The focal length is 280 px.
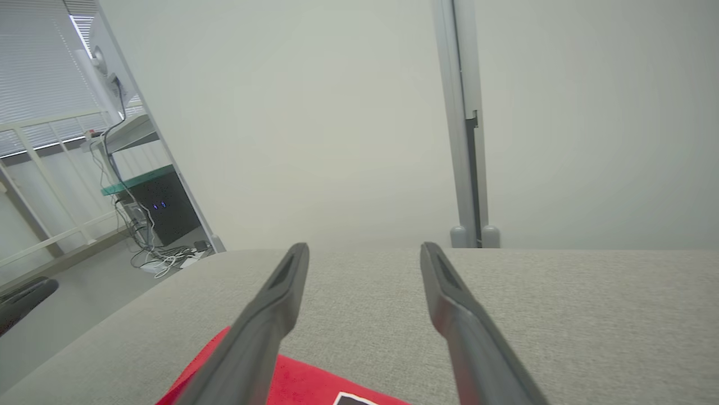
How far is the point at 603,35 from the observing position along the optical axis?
0.424 metres

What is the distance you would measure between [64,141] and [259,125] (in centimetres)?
276.9

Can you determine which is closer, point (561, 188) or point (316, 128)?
point (561, 188)

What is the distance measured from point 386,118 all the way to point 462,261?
16.49 inches

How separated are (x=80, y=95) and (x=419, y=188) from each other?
3338 mm

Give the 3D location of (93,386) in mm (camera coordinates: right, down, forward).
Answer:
(-306, 187, 305)

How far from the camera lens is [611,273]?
10.77 inches

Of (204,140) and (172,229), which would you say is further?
(172,229)

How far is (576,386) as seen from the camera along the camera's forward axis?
0.586 feet

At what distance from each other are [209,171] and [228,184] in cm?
9.0

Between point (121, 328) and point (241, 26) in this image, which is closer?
point (121, 328)

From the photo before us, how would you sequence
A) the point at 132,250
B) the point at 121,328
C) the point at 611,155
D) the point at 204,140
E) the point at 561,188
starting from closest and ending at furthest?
the point at 121,328 < the point at 611,155 < the point at 561,188 < the point at 204,140 < the point at 132,250

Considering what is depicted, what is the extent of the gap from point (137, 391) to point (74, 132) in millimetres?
3279

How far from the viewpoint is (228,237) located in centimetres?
113.1

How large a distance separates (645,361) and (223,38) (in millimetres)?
975

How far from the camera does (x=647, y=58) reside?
412mm

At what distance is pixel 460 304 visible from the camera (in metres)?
0.078

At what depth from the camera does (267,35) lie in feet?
2.198

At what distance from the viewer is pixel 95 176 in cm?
243.8

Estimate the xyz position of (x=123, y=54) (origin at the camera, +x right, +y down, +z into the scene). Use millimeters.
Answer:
(-774, -560, 880)

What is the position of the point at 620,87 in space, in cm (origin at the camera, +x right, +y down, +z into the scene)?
(44.1, -23.0, 44.4)

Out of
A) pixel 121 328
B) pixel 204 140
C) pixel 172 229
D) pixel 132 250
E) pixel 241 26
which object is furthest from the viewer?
pixel 132 250

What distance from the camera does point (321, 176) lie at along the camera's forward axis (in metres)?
0.798
